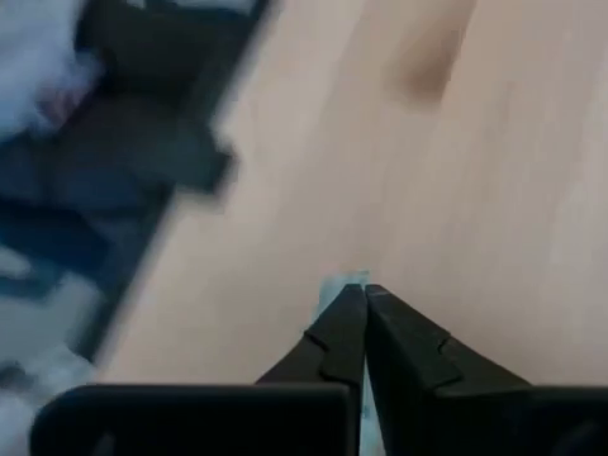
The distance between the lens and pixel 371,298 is 9 cm.
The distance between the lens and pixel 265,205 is 15 cm.
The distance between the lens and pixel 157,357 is 15 cm.
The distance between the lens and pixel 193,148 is 17 cm.
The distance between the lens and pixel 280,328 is 14 cm.
